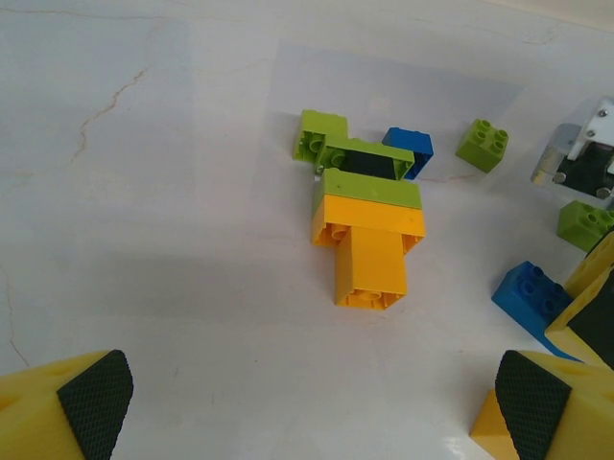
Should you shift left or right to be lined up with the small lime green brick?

right

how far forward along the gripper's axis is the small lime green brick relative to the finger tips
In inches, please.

about 9.1 inches

